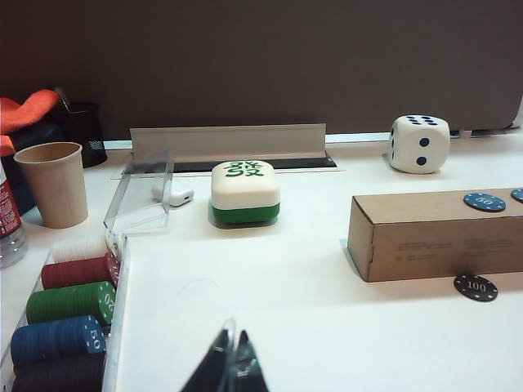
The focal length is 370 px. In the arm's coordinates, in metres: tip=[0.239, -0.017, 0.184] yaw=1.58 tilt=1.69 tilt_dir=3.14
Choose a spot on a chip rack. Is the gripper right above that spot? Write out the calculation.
Chip rack: at (61, 327)
Spot straight below the gripper: below the image
Offset right in the image: about -0.145 m
Offset up in the image: about 0.140 m
Image right, in the arm's axes = (cos(yaw), sin(yaw)) = (cos(1.58), sin(1.58)) = (-0.009, 1.000)
Image up, in the arm's axes = (-sin(yaw), cos(yaw)) = (-1.000, -0.009)
Move = offset right * image right + offset up * image up = -0.145 * (-0.009, 1.000) + 0.140 * (-1.000, -0.009) = (-0.139, -0.146) m
Goal = tip + move = (0.239, -0.017) + (-0.139, -0.146) = (0.100, -0.163) m
Distance to move = sqrt((-0.139)^2 + (-0.146)^2) = 0.202 m
Lined up (within 0.02 m)? 0.202 >= 0.02, so no
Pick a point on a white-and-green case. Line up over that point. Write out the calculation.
White-and-green case: at (243, 192)
Spot straight below the gripper: below the image
Offset right in the image: about -0.026 m
Offset up in the image: about 0.348 m
Image right, in the arm's axes = (cos(yaw), sin(yaw)) = (cos(1.58), sin(1.58)) = (-0.009, 1.000)
Image up, in the arm's axes = (-sin(yaw), cos(yaw)) = (-1.000, -0.009)
Move = offset right * image right + offset up * image up = -0.026 * (-0.009, 1.000) + 0.348 * (-1.000, -0.009) = (-0.348, -0.029) m
Goal = tip + move = (0.239, -0.017) + (-0.348, -0.029) = (-0.109, -0.046) m
Distance to move = sqrt((-0.348)^2 + (-0.029)^2) = 0.349 m
Lined up to begin with (within 0.02 m)? 0.349 >= 0.02, so no
